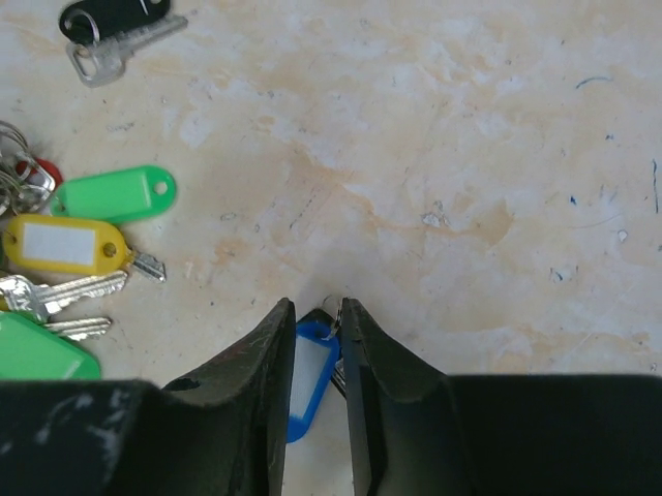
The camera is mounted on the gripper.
Side of the gripper the green tag located at column 137, row 193 is on (as seen in the image): left
Direction to move the gripper sideways, toward the yellow tag located at column 69, row 245: left.
